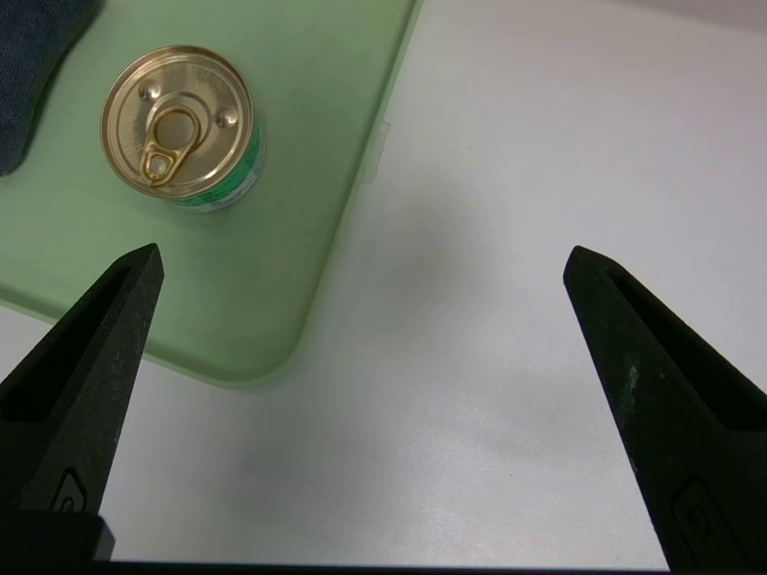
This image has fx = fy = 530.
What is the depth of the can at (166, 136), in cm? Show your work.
Physical size ~ 6.4 cm
Edge pixels: (107, 156), (252, 107)
Size in pixels = sqrt((252 - 107)**2 + (156 - 107)**2) = 153 px
Depth = focal length * physical size / size in pixels = 530 * 6.4 / 153 = 22.2 cm
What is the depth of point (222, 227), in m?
0.25
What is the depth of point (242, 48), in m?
0.26
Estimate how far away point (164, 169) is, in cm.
21.6
